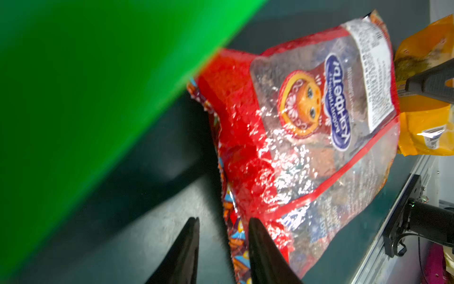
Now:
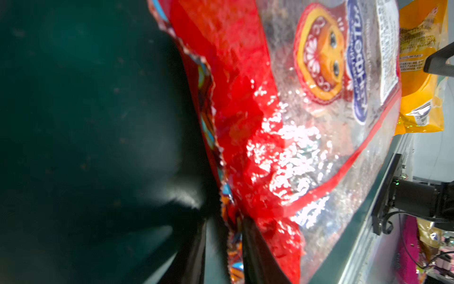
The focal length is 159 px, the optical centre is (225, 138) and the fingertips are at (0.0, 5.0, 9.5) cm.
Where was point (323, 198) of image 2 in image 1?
[304, 207]
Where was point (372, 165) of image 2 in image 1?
[362, 184]
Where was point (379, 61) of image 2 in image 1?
[364, 97]
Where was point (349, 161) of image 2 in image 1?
[330, 180]
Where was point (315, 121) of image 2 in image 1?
[294, 148]
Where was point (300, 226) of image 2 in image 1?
[285, 226]
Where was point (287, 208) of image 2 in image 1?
[275, 213]
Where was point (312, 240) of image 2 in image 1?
[299, 241]
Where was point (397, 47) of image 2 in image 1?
[389, 80]
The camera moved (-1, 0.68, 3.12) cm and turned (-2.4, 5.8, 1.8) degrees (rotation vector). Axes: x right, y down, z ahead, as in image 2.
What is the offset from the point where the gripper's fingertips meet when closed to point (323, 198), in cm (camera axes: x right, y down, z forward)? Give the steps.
Same point in image 1: (304, 207)
Lens distortion: small
Corrected for the turn = (304, 207) rotated by (2.4, -5.8, -1.8) degrees = (286, 194)
Disparity in x = 286 − 323 = -37 px
Pixels from centre = 286 − 225 = 61 px
Depth = (focal length × move right − pixels from centre × move ahead) / disparity = (159 × (-1) − 61 × 3.12) / (-37) = (-159 − 190.32) / (-37) = -349.32 / (-37) = 9.4 cm
Right of the camera ≈ 5.8 cm
Down from the camera ≈ 3.3 cm
Offset = (right, down, depth) − fingertips = (5.8, 3.3, 9.4) − (0.0, 5.0, 9.5) = (5.8, -1.7, -0.1) cm
Would closing now pinch that exact spot? no
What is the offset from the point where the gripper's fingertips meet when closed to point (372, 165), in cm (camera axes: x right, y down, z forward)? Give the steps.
Same point in image 1: (362, 184)
Lens distortion: small
Corrected for the turn = (362, 184) rotated by (2.4, -5.8, -1.8) degrees = (336, 170)
Disparity in x = 336 − 372 = -36 px
Pixels from centre = 336 − 225 = 111 px
Depth = (focal length × move right − pixels from centre × move ahead) / disparity = (159 × (-1) − 111 × 3.12) / (-36) = (-159 − 346.32) / (-36) = -505.32 / (-36) = 14.0 cm
Right of the camera ≈ 13.0 cm
Down from the camera ≈ 2.2 cm
Offset = (right, down, depth) − fingertips = (13.0, 2.2, 14.0) − (0.0, 5.0, 9.5) = (13.0, -2.8, 4.5) cm
Would closing now pinch that exact spot? no
